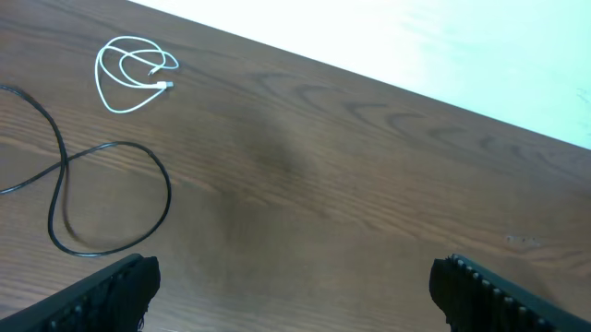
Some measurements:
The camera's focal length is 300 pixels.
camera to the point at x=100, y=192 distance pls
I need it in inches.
16.5 inches
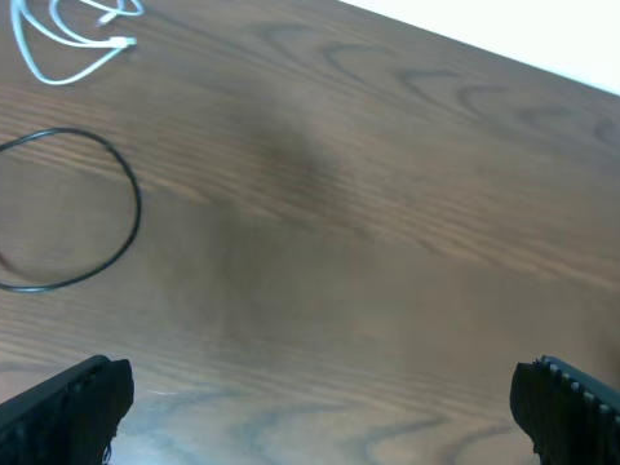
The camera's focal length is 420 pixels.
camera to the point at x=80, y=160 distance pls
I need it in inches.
17.2 inches
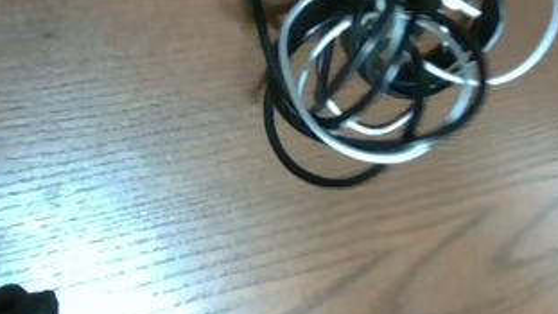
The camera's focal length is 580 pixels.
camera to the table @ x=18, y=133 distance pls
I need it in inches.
8.7 inches
